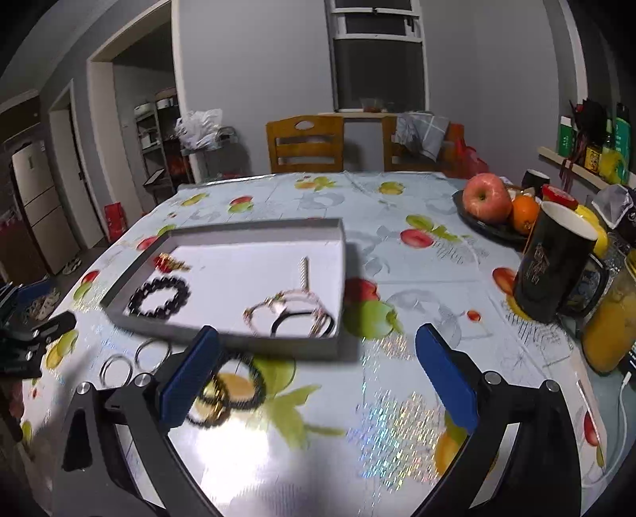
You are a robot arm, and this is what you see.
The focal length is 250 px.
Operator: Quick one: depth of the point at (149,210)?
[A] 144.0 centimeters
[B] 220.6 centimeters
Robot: B
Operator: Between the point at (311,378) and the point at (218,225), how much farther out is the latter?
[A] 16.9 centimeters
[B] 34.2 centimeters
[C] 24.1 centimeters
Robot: A
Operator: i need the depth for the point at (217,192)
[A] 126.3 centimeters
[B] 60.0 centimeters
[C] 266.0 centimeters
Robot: B
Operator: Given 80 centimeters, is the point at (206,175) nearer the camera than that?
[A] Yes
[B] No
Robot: B
